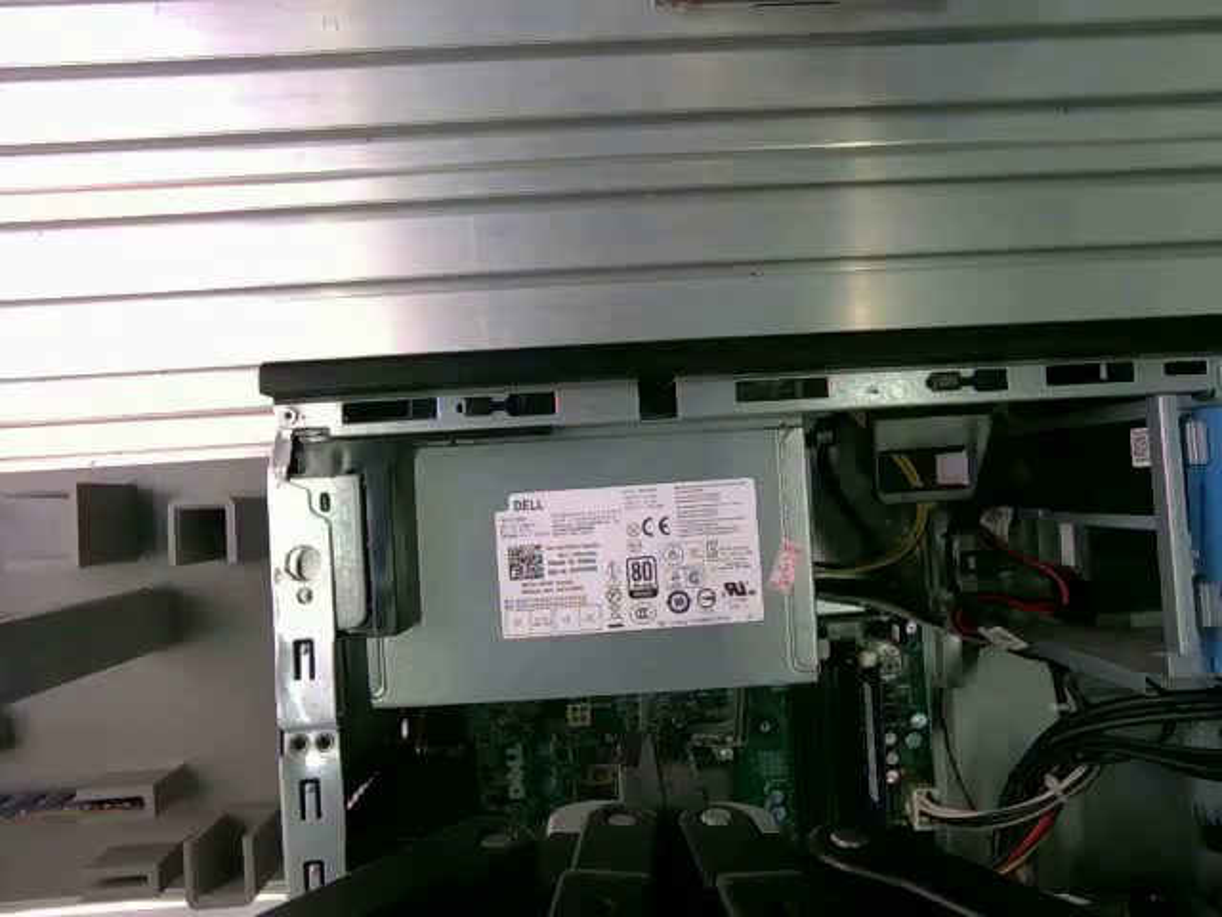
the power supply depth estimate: 22 cm
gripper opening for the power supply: 8 cm
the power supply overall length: 11 cm
